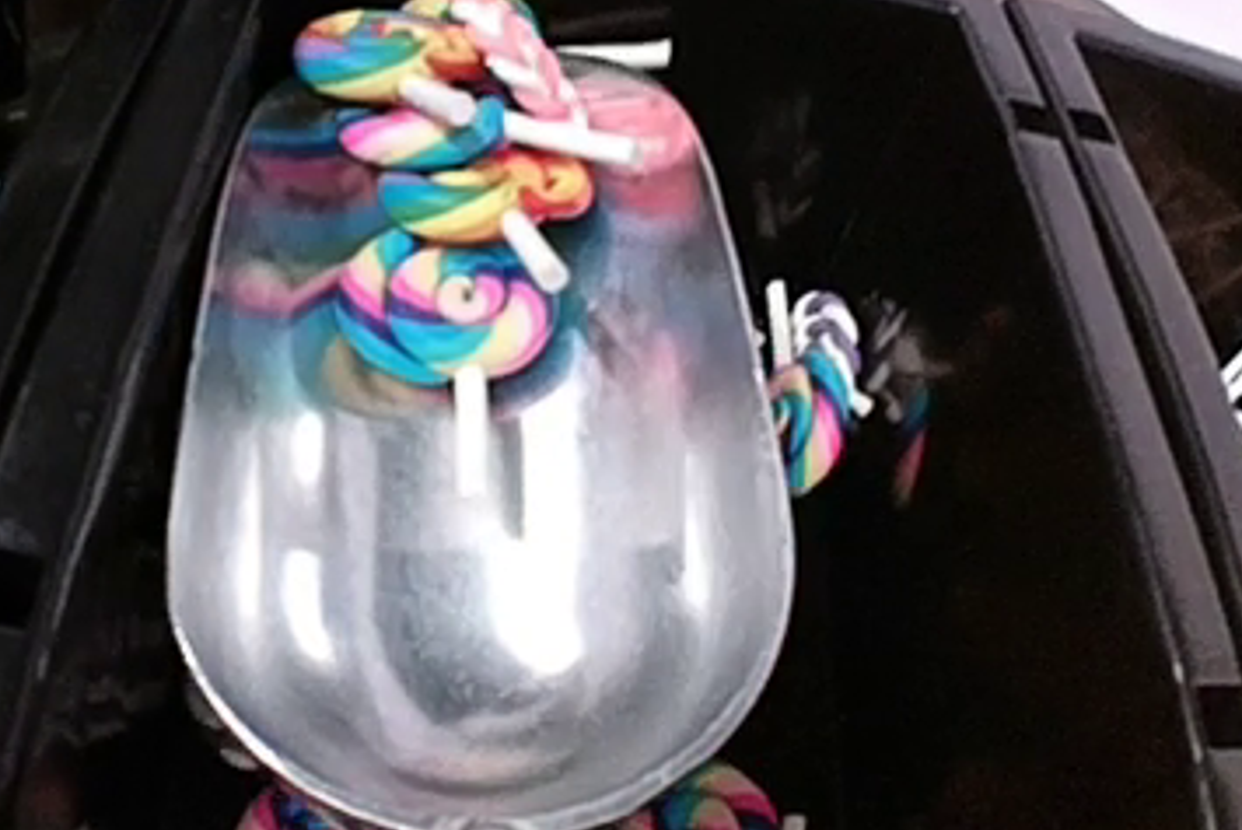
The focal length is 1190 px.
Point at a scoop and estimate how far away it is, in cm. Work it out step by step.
Position in the image: (474, 632)
Edge pixels: (170, 559), (771, 658)
Apparent span = √((771 - 170)² + (658 - 559)²) = 609 px
Real span ≈ 5.5 cm
Depth = focal length · real span / apparent span = 1190 · 5.5 / 609 = 10.7 cm
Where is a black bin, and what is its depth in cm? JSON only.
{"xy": [1019, 733], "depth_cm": 11.9}
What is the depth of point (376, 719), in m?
0.100
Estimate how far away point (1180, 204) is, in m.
0.192
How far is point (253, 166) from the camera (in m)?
0.136
